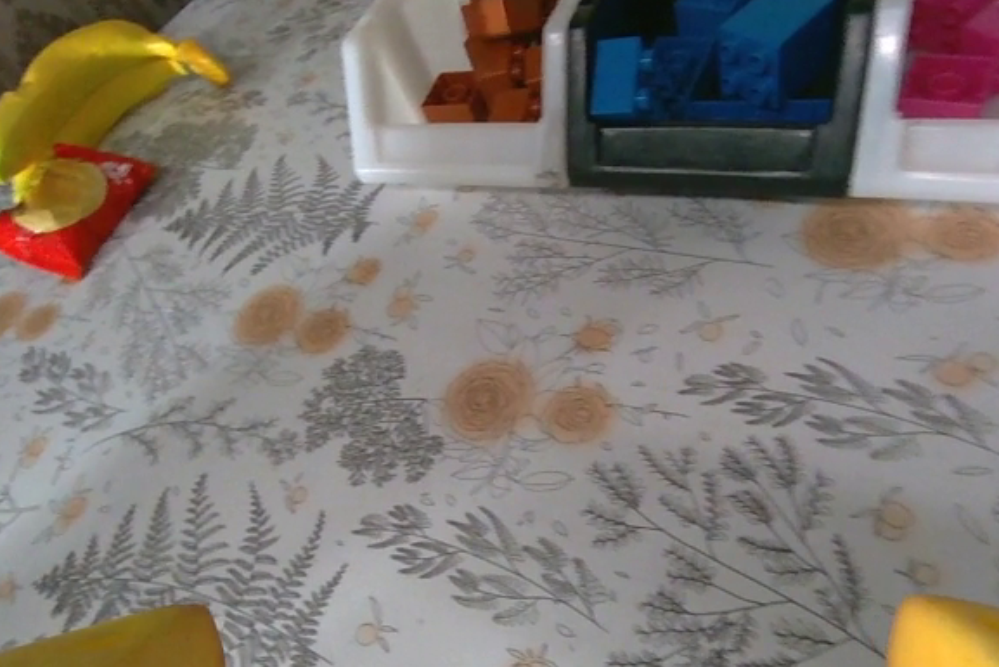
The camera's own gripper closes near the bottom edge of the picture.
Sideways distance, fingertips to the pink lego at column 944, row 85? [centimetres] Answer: Right by 17.1 cm.
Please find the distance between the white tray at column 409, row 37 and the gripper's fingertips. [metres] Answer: About 0.368 m.
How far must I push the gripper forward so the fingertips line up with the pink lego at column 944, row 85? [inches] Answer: About 9.6 in.
